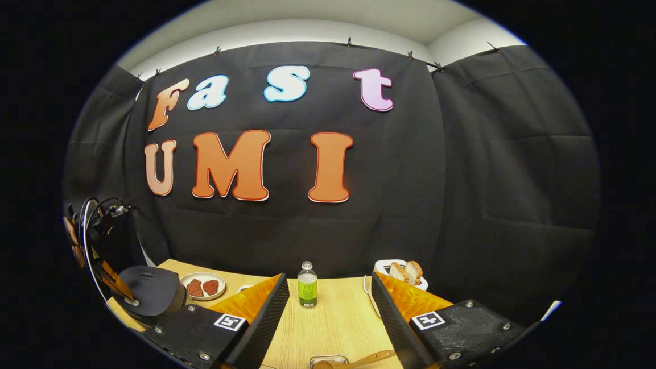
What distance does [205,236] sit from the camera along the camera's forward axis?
2.189ft

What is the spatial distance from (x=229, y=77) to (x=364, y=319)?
4.028 ft

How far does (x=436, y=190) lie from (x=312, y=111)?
2.323 feet

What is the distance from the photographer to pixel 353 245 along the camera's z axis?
74.5cm

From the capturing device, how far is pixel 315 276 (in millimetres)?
482

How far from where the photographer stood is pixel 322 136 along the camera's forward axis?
709 mm

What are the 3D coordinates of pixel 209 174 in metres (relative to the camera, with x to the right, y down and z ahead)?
(-0.503, -0.054, 0.663)

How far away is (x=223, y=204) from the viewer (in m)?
0.67

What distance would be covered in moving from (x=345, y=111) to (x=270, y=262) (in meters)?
0.81

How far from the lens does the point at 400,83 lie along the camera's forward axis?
31.10 inches

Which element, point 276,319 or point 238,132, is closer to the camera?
point 276,319

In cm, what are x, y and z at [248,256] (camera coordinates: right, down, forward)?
(-35.2, 35.6, 69.3)

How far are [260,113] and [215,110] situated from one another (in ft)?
0.74

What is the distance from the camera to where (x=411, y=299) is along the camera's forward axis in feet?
0.28

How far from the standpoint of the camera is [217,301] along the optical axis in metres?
0.42

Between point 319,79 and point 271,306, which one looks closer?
point 271,306

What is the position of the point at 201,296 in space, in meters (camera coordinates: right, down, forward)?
(-0.448, 0.436, 0.406)

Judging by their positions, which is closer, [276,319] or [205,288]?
[276,319]

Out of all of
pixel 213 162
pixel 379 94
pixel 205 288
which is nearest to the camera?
pixel 205 288

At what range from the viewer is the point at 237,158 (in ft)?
2.20

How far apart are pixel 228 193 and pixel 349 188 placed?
1.641 ft

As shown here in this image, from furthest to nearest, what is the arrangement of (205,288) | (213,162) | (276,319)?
(213,162) → (205,288) → (276,319)

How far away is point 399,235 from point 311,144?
60.0cm
